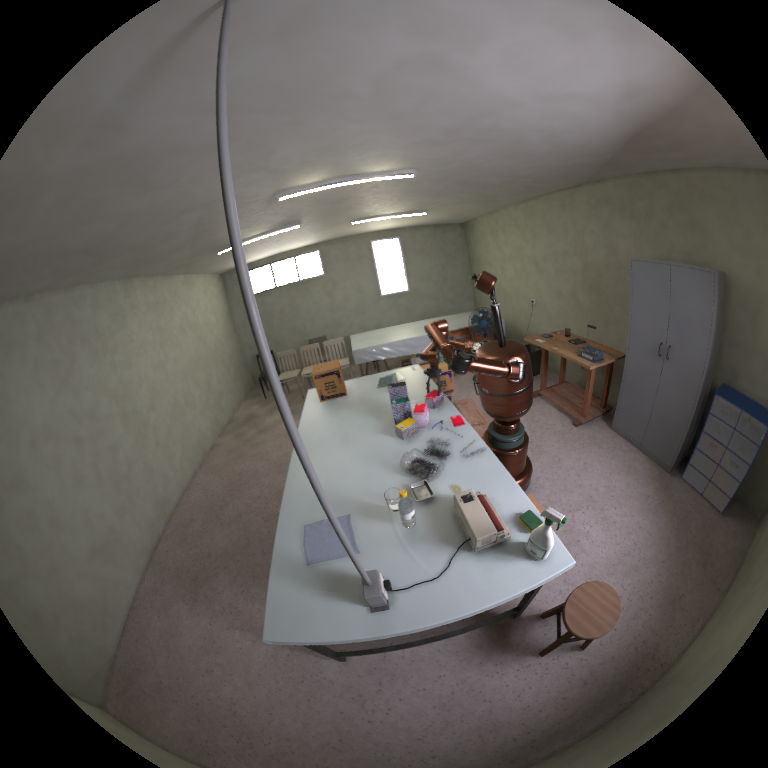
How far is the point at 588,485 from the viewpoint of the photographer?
169.6 centimetres

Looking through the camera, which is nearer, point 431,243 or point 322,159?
point 322,159

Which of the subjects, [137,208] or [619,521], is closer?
[137,208]

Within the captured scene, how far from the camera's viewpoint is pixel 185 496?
96.41 inches

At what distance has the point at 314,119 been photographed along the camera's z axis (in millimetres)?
849

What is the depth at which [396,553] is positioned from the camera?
37.11 inches

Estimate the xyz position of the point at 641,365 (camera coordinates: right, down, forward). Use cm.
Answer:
(236.8, -17.0, 164.8)

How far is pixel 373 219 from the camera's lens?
353.4 cm

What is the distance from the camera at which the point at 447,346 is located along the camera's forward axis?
1.378 metres

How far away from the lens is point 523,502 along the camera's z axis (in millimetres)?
1022

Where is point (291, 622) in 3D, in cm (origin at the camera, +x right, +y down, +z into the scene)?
(-34.5, 89.0, 67.5)

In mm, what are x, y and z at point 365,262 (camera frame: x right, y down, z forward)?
(-389, -2556, 5231)

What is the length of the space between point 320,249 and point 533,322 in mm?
4335

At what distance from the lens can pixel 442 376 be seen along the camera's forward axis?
275.6 centimetres

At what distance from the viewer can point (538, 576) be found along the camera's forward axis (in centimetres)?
68.3

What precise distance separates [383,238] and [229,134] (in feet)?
15.598

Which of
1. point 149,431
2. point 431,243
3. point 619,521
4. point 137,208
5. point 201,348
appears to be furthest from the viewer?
point 431,243

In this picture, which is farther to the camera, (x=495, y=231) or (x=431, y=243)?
(x=431, y=243)

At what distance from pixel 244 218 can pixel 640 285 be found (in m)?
3.775

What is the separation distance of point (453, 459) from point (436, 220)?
16.204 feet

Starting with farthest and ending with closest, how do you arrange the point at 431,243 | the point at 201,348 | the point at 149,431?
1. the point at 431,243
2. the point at 201,348
3. the point at 149,431

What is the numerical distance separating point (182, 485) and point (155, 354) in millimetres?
1708

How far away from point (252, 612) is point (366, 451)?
1495 mm
